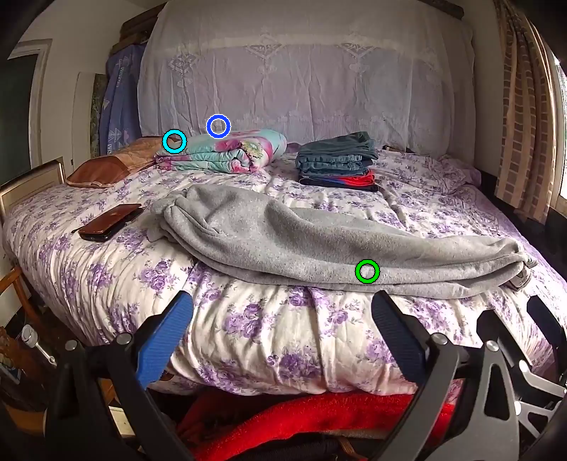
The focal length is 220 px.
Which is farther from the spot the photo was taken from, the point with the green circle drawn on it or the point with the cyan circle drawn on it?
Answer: point with the cyan circle drawn on it
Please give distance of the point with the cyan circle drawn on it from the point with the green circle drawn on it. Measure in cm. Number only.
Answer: 111.9
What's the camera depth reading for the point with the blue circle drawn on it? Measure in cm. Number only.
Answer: 102.9
